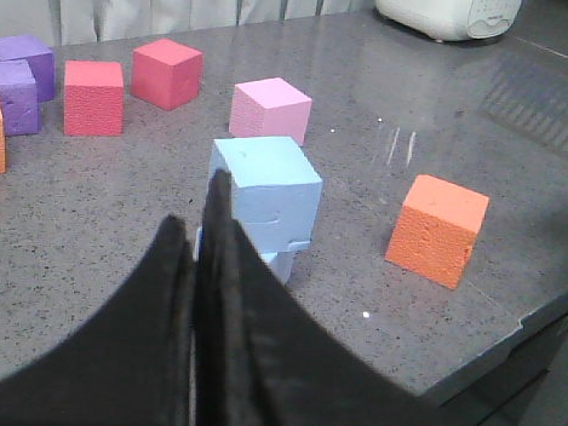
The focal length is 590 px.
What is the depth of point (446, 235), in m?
0.469
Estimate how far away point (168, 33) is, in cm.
93.3
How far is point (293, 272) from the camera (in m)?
0.480
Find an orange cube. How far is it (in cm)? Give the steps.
Pixel: (441, 216)
Opposite edges: (420, 273), (453, 184)
Size in the image = √((453 - 420)² + (273 - 184)²) = 95 px
Real size ≈ 8.1 cm
Depth = focal length × real size / size in the image = 590 × 8.1 / 95 = 50.3 cm
